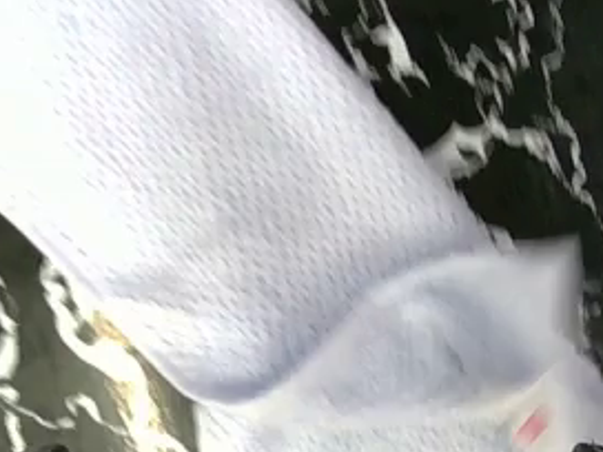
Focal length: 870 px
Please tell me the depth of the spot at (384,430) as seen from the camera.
28.9 centimeters

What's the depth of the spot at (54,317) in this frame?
31.6 centimeters

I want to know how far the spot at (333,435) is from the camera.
29.1 centimeters

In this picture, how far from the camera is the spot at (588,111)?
28.6 centimeters

